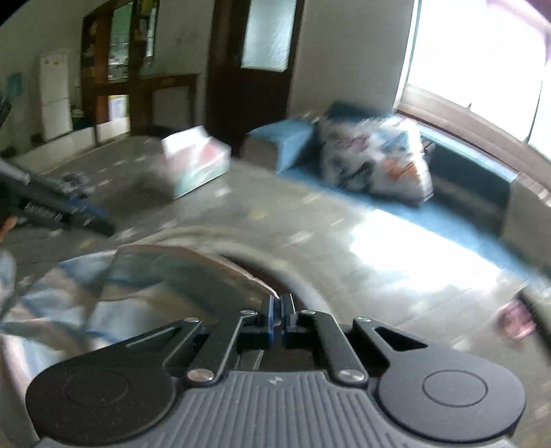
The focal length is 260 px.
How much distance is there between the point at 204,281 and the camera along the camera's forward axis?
175 millimetres

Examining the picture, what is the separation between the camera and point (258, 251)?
315mm

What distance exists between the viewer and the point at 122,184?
405 millimetres

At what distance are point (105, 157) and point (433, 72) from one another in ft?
8.403

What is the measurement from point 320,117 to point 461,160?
3.218ft

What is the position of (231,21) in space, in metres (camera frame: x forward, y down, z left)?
(1.744, -2.038, 0.411)

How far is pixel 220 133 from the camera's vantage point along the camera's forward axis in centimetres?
235.0

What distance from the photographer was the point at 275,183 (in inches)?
18.33

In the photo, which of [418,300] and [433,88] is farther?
[433,88]

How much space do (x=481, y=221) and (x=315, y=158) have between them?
3.936 ft

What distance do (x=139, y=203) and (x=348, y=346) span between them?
389 millimetres

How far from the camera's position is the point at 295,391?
0.050 m

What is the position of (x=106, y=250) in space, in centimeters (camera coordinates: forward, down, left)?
(27.6, 1.5, 21.5)

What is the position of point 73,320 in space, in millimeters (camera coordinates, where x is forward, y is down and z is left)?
(183, 80, 197)

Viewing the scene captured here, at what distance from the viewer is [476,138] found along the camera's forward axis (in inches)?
57.89

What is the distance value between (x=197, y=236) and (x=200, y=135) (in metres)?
0.211

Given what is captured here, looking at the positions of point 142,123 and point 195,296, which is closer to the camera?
point 195,296

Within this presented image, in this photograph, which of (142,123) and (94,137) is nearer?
(94,137)

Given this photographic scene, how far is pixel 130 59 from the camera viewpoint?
7.342 feet

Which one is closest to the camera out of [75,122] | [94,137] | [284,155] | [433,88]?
[284,155]

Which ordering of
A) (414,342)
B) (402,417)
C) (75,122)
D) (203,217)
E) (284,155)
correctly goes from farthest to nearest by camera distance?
(75,122)
(284,155)
(203,217)
(414,342)
(402,417)

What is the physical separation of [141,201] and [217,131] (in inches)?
88.06

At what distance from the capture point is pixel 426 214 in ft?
3.911
